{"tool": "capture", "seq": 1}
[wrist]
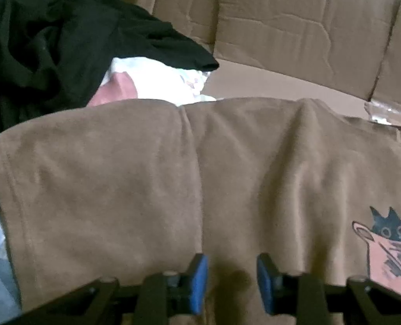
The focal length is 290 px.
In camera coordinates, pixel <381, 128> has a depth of 315 millimeters.
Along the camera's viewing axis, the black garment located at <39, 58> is 202 millimeters out.
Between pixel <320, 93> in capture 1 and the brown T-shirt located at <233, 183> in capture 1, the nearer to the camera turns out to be the brown T-shirt located at <233, 183> in capture 1.
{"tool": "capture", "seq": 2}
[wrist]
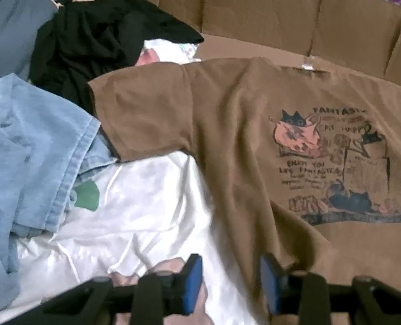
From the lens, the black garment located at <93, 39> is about 440 millimeters away.
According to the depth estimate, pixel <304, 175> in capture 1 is 237 millimeters from the camera.
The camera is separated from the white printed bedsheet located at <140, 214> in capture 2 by 353 millimeters.
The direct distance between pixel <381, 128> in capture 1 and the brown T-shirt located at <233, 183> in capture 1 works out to 224 millimeters.
